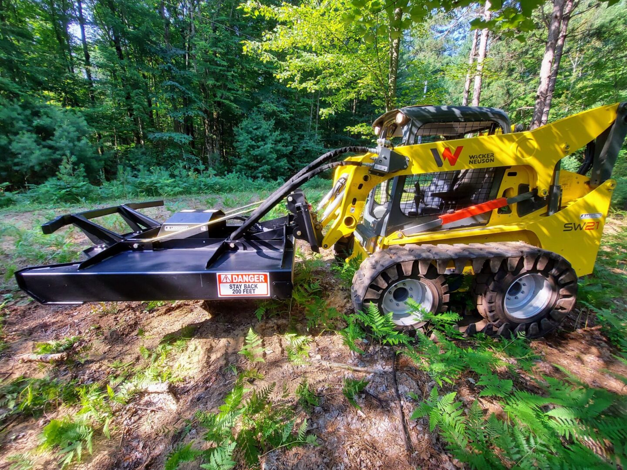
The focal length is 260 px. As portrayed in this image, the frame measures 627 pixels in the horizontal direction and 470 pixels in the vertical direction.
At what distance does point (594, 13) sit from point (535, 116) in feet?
35.3

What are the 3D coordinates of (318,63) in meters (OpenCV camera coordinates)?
(0.15, -5.77, 8.85)

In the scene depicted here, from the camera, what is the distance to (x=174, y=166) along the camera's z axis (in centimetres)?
1297

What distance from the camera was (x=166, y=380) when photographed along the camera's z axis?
2174 mm

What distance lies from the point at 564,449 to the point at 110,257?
12.4 feet

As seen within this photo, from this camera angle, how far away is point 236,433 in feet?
5.70

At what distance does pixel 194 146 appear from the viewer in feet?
58.8

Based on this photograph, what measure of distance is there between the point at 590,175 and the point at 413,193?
217 centimetres

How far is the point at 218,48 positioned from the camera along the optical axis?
44.2 feet

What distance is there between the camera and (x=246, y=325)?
2.84 m

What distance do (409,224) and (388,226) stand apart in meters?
0.26

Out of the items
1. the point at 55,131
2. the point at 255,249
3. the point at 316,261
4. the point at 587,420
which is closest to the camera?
the point at 587,420

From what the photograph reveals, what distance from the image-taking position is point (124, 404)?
6.42 ft

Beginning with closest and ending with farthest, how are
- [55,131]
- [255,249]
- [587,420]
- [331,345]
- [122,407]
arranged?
[587,420] < [122,407] < [331,345] < [255,249] < [55,131]

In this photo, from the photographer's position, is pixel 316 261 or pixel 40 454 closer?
pixel 40 454

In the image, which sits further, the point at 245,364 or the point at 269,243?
the point at 269,243

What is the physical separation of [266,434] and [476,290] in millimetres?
2372

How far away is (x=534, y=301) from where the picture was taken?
2869 millimetres

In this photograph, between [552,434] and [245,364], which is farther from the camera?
[245,364]

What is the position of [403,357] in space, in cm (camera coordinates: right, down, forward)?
(85, 115, 247)

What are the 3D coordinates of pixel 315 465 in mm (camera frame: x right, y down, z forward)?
(12, 1388, 1584)

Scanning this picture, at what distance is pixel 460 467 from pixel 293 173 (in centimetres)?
1594

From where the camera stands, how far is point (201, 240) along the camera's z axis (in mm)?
3109
